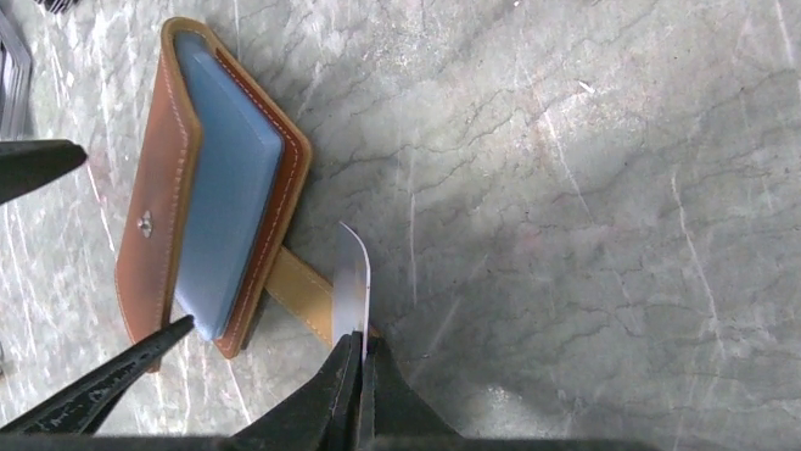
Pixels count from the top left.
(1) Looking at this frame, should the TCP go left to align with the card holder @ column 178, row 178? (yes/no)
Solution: yes
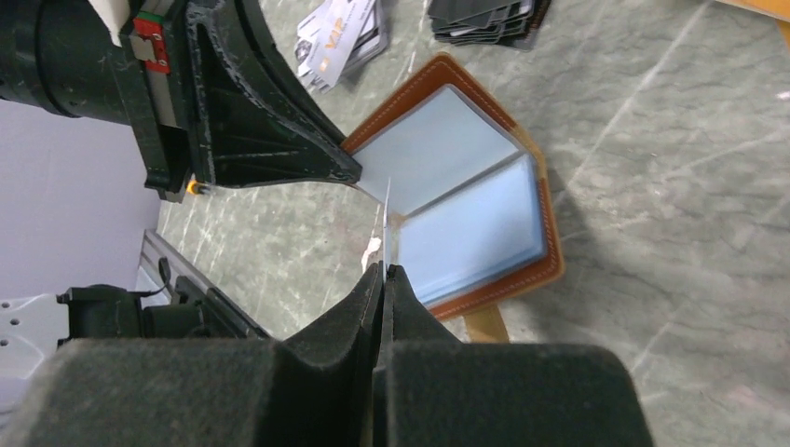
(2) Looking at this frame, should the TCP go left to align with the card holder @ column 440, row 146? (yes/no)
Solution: no
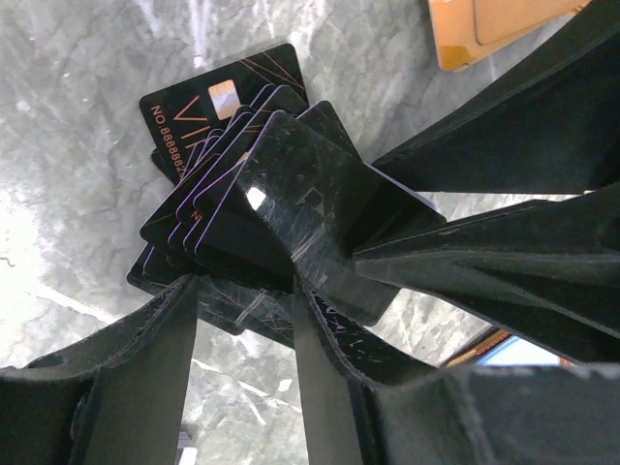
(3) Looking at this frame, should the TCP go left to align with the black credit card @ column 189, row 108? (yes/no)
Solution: yes
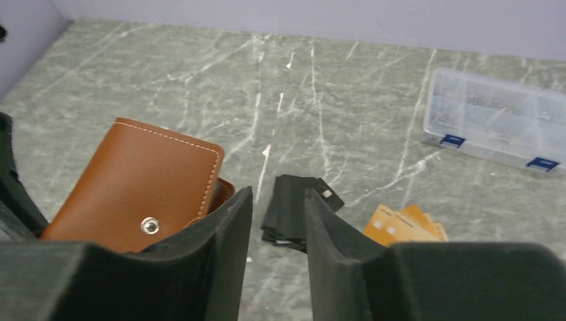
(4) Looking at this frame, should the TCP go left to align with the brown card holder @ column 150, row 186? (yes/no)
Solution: yes
